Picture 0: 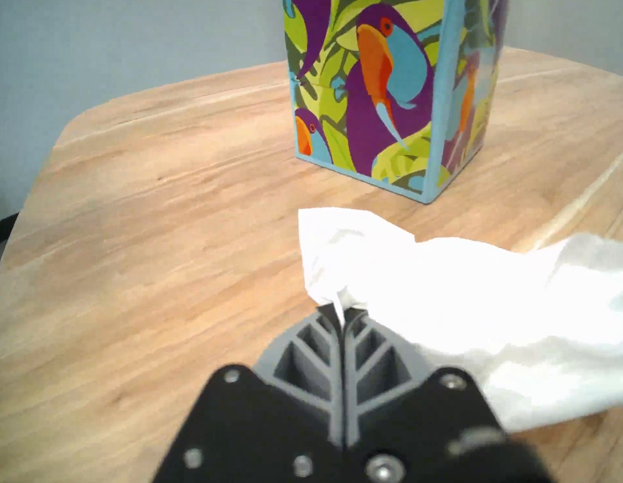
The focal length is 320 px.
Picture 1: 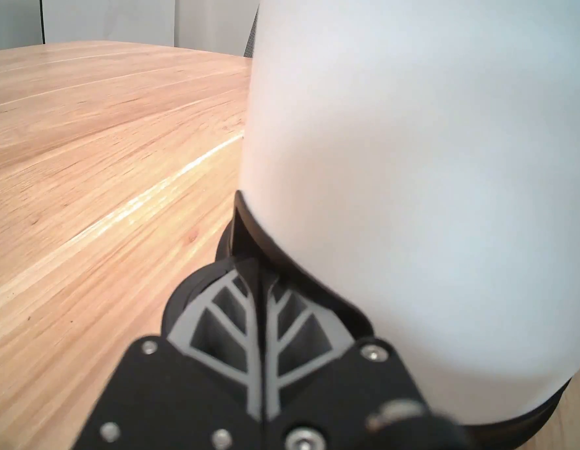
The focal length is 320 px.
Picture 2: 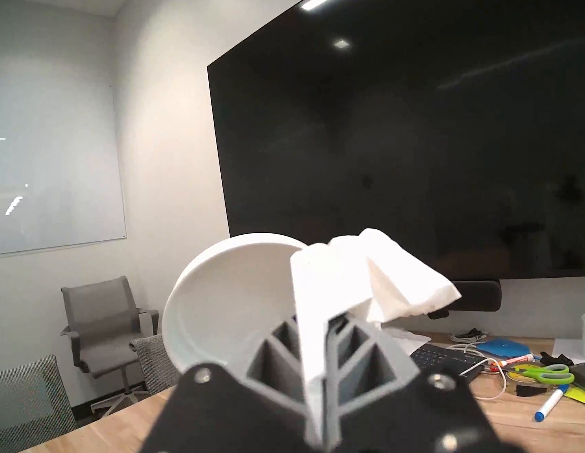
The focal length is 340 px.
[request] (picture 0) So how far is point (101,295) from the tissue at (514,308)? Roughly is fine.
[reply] Approximately 180 millimeters.
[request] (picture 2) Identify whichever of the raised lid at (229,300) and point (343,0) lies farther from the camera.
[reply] Point (343,0).
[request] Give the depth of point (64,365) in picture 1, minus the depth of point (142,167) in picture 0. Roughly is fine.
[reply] -146 millimeters.
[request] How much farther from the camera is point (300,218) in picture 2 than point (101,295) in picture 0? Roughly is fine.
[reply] 1015 millimeters.
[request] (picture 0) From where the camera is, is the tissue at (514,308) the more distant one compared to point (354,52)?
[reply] No.
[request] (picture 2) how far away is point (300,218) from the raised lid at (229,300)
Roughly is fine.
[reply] Approximately 855 millimeters.
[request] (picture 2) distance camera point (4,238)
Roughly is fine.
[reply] Approximately 1963 millimeters.
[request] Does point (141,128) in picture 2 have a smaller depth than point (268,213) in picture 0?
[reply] No.
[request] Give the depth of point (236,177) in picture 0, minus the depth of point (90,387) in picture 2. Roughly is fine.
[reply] -2011 millimeters.
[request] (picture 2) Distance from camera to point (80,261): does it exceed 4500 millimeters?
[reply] No.
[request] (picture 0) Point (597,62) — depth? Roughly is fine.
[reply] Approximately 1628 millimeters.
